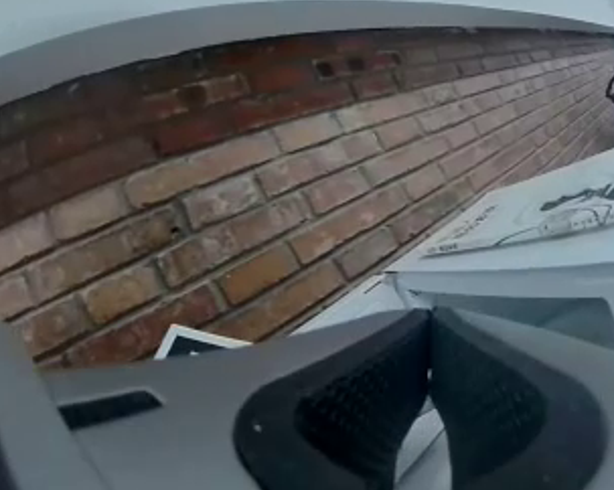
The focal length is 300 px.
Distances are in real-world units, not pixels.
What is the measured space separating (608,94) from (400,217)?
47.56 inches

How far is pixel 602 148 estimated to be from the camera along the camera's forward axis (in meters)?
0.874

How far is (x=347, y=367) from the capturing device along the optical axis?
0.084 metres

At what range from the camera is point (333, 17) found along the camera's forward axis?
0.469 m

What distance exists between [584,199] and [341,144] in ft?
1.416

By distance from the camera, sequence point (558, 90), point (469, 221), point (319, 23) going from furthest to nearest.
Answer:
point (558, 90) → point (319, 23) → point (469, 221)

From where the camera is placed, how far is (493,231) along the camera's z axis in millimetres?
267

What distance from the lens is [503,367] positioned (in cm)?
7.1

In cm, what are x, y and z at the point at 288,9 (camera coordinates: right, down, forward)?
(-5.8, -35.9, 41.3)

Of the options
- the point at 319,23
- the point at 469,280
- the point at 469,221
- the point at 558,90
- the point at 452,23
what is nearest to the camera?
the point at 469,280

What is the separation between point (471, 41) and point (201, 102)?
2.533 feet

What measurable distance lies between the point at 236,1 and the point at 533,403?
20.00 inches

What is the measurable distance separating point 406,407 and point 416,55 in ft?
2.500

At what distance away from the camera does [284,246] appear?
0.509m

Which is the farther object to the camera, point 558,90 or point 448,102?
point 558,90

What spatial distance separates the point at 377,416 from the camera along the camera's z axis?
94mm

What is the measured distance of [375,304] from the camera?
409 millimetres

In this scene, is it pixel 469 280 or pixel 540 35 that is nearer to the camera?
pixel 469 280

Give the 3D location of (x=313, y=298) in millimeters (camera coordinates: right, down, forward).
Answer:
(8, 84, 512)

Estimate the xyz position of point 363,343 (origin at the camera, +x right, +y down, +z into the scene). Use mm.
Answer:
(16, 30, 95)

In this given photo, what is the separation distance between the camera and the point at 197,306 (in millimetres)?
471

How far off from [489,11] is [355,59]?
0.443 meters

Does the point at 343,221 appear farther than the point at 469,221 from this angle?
Yes
